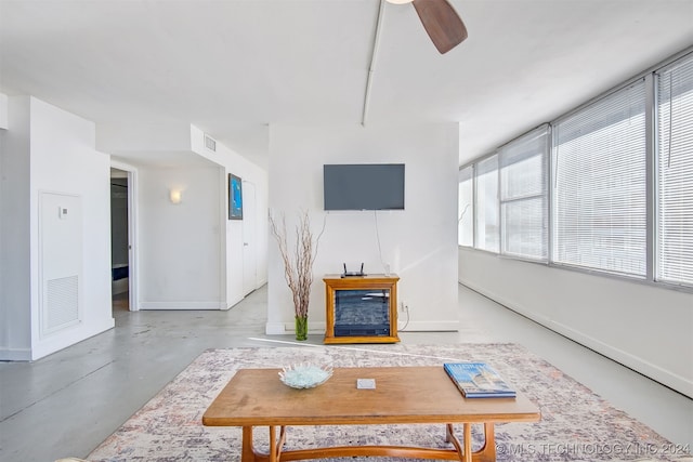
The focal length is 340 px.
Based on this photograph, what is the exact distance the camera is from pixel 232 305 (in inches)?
217

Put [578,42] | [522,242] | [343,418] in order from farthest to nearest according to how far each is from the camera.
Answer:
[522,242]
[578,42]
[343,418]

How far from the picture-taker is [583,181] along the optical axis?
3.71 metres

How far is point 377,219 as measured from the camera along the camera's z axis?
4227 millimetres

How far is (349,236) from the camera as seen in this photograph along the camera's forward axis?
4230 mm

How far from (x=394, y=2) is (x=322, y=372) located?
193 cm

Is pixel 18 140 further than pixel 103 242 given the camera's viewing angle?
No

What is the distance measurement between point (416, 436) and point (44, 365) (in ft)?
11.4

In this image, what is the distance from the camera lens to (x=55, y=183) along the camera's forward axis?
362 centimetres

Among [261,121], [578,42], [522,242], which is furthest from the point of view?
[522,242]

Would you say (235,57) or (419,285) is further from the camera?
(419,285)

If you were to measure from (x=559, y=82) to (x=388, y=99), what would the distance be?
60.7 inches

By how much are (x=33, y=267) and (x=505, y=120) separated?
17.7 ft

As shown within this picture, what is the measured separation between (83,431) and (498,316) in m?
4.61

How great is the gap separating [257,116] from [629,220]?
3.84 meters

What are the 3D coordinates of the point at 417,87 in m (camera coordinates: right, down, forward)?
(0.64, -1.31, 3.12)

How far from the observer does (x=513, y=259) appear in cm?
513

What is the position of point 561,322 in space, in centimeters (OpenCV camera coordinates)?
(249, 107, 398)

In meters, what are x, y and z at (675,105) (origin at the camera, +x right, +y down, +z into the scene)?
(2.55, -0.97, 2.66)

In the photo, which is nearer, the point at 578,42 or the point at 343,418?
the point at 343,418

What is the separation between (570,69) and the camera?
9.36 feet

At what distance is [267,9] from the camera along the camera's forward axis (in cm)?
200

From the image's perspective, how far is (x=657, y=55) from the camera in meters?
2.64
